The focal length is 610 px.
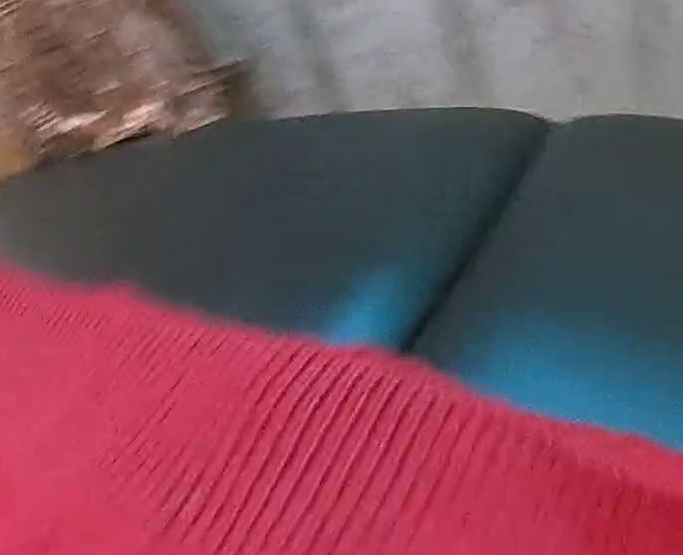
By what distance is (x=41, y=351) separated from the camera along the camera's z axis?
0.230 meters

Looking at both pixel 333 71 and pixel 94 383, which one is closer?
pixel 94 383

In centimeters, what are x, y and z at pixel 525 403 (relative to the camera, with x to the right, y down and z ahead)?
(6.4, 4.2, 20.2)

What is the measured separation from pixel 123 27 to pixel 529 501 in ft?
1.793

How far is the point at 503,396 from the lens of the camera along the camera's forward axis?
208mm

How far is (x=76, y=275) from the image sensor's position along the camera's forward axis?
404mm

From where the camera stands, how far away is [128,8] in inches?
19.96

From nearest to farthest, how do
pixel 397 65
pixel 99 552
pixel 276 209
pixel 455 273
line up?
pixel 99 552
pixel 455 273
pixel 276 209
pixel 397 65

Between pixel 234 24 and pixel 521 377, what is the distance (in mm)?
587

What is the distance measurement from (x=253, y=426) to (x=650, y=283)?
0.168 metres

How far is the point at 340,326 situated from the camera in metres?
0.264

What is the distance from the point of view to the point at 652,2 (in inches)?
15.73

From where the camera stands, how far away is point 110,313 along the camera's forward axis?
0.783 ft

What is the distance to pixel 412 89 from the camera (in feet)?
1.970

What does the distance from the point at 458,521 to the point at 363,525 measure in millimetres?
24

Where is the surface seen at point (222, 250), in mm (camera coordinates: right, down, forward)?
(-69, -17, 355)

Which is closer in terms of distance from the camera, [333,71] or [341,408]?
[341,408]

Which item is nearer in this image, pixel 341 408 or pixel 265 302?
pixel 341 408

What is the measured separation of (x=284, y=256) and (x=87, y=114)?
0.476 m

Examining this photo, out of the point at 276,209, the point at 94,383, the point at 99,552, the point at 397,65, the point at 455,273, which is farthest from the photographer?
the point at 397,65

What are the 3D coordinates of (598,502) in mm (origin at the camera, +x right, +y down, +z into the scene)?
(66, 54, 138)

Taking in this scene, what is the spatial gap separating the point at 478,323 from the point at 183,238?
0.217 metres

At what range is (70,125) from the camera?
2.208 feet
